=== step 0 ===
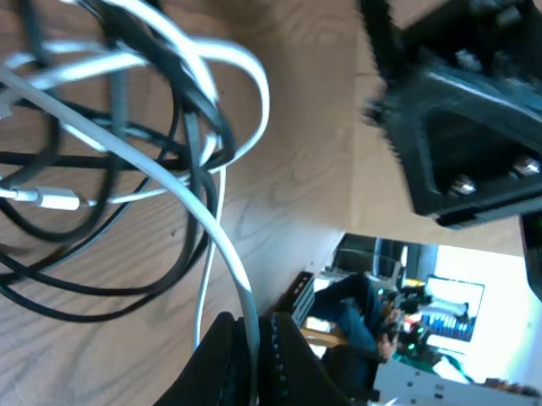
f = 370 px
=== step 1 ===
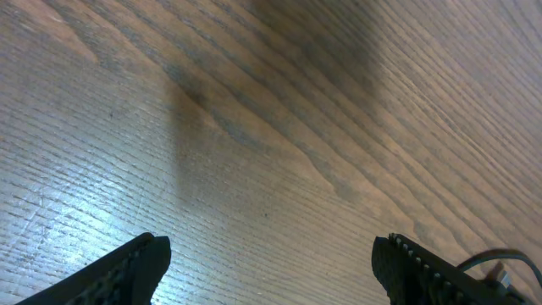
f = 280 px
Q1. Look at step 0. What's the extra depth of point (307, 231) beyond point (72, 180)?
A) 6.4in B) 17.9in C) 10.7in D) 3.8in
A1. B

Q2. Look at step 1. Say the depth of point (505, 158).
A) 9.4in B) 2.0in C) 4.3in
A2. A

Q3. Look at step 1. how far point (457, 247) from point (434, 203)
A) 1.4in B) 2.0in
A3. B

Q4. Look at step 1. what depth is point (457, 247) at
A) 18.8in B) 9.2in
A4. B

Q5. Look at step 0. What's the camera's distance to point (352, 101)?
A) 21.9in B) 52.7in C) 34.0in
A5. C

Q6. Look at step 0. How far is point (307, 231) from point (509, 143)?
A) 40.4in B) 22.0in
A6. B

